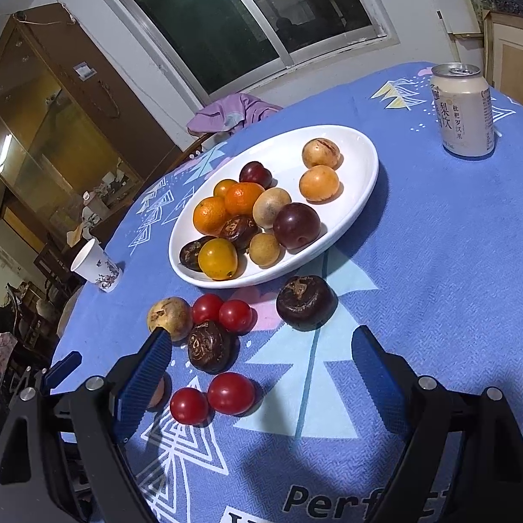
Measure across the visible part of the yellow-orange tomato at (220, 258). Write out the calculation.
True size: about 3.9 cm
Edge pixels: (196, 261), (237, 257)
Apparent size = sqrt((237 - 196)^2 + (261 - 257)^2) = 41 px
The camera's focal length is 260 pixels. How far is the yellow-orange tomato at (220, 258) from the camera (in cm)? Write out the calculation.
Depth = focal length * true size / apparent size = 260 * 3.9 / 41 = 24.7 cm
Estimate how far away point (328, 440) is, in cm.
12.4
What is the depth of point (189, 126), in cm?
109.2
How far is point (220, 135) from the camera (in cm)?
134.9
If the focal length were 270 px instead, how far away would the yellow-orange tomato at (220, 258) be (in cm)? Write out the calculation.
Depth = focal length * true size / apparent size = 270 * 3.9 / 41 = 25.7 cm
